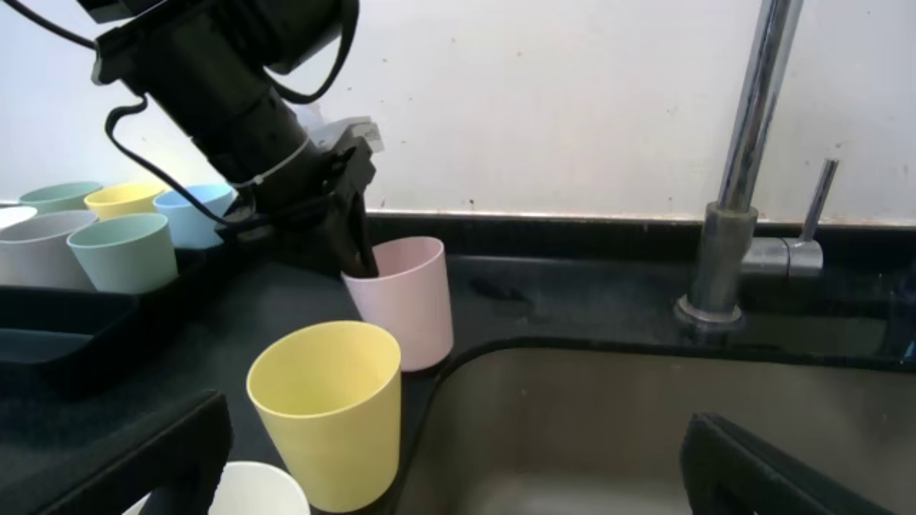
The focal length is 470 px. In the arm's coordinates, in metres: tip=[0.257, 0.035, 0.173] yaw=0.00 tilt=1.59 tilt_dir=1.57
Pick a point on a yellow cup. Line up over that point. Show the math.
Yellow cup: pixel (325, 374)
Spot straight below the gripper: below the picture
Error right in the picture ≈ -0.088 m
Error up in the picture ≈ 0.143 m
Picture right, in the arm's axes = (cos(yaw), sin(yaw)) = (cos(0.00), sin(0.00)) = (1.000, 0.000)
Picture up, in the arm's axes = (-sin(yaw), cos(yaw)) = (0.000, 1.000)
Move = error right · picture right + error up · picture up = -0.088 · (1.000, 0.000) + 0.143 · (0.000, 1.000) = (-0.088, 0.143) m
Goal = tip + move = (0.257, 0.035) + (-0.088, 0.143) = (0.169, 0.178) m
Distance to move = √((-0.088)² + 0.143²) = 0.168 m
Already lined up (within 0.02 m)? 0.168 ≥ 0.02, so no
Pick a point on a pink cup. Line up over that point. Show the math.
Pink cup: pixel (402, 301)
Spot straight below the gripper: below the picture
Error right in the picture ≈ -0.046 m
Error up in the picture ≈ 0.196 m
Picture right, in the arm's axes = (cos(yaw), sin(yaw)) = (cos(0.00), sin(0.00)) = (1.000, 0.000)
Picture up, in the arm's axes = (-sin(yaw), cos(yaw)) = (0.000, 1.000)
Move = error right · picture right + error up · picture up = -0.046 · (1.000, 0.000) + 0.196 · (0.000, 1.000) = (-0.046, 0.196) m
Goal = tip + move = (0.257, 0.035) + (-0.046, 0.196) = (0.211, 0.231) m
Distance to move = √((-0.046)² + 0.196²) = 0.201 m
Already lined up (within 0.02 m)? 0.201 ≥ 0.02, so no
